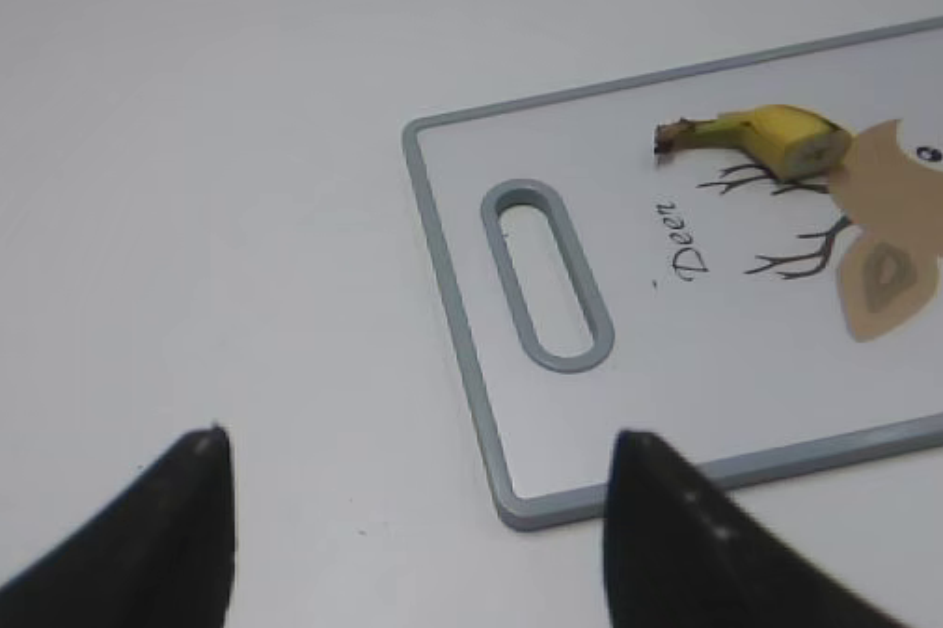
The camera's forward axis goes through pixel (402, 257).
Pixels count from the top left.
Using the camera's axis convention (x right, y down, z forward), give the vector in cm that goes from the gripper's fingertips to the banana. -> (17.6, -8.4, 29.8)
